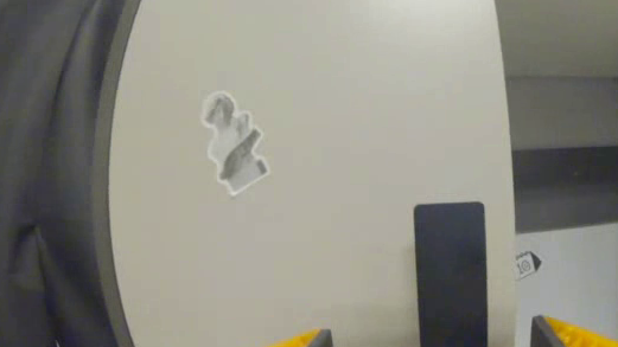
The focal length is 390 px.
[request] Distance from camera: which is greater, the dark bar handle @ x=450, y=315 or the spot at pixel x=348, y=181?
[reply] the spot at pixel x=348, y=181
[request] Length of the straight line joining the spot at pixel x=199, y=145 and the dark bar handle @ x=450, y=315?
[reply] about 6.9 inches
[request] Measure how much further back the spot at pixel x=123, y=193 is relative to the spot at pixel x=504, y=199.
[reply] about 2.8 inches
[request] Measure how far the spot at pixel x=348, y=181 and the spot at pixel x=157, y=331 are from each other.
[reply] about 7.3 inches
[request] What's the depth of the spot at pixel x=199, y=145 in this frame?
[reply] about 9.0 inches
